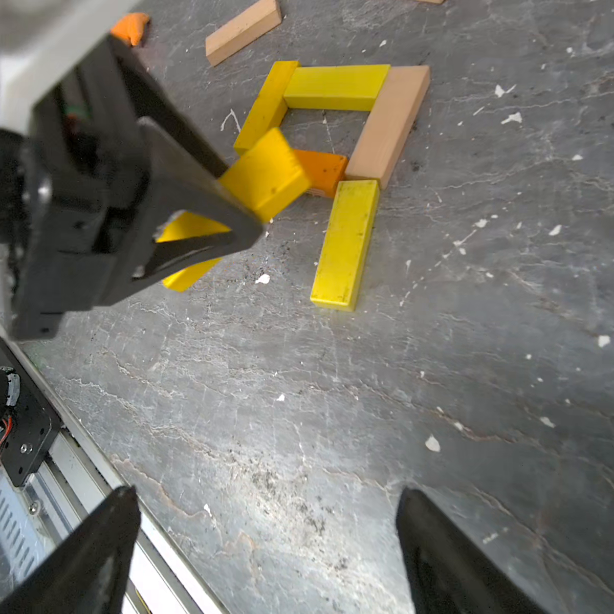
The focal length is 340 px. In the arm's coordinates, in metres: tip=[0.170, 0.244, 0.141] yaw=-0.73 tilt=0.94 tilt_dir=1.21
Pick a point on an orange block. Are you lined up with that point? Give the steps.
Orange block: pixel (326, 167)
Where the gripper would land if lowered vertically: (373, 480)
Gap right in the picture ≈ -0.010 m
Gap up in the picture ≈ 0.208 m
Picture right, in the arm's axes = (cos(yaw), sin(yaw)) = (cos(-0.73), sin(-0.73)) = (0.745, -0.667)
Picture up, in the arm's axes = (-sin(yaw), cos(yaw)) = (0.667, 0.745)
Move = gap right × picture right + gap up × picture up = -0.010 × (0.745, -0.667) + 0.208 × (0.667, 0.745) = (0.131, 0.162) m
Goal = tip + move = (0.170, 0.244) + (0.131, 0.162) = (0.301, 0.406) m
Distance to move = √(0.131² + 0.162²) = 0.208 m
Lined up (within 0.02 m)? 0.208 ≥ 0.02, so no
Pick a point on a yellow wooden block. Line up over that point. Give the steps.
Yellow wooden block: pixel (267, 111)
Where the gripper would land if lowered vertically: (373, 480)
Gap right in the picture ≈ -0.061 m
Gap up in the picture ≈ 0.287 m
Picture right, in the arm's axes = (cos(yaw), sin(yaw)) = (cos(-0.73), sin(-0.73)) = (0.745, -0.667)
Picture up, in the arm's axes = (-sin(yaw), cos(yaw)) = (0.667, 0.745)
Move = gap right × picture right + gap up × picture up = -0.061 × (0.745, -0.667) + 0.287 × (0.667, 0.745) = (0.146, 0.255) m
Goal = tip + move = (0.170, 0.244) + (0.146, 0.255) = (0.316, 0.499) m
Distance to move = √(0.146² + 0.255²) = 0.294 m
Lined up to begin with (within 0.02 m)? 0.294 ≥ 0.02, so no
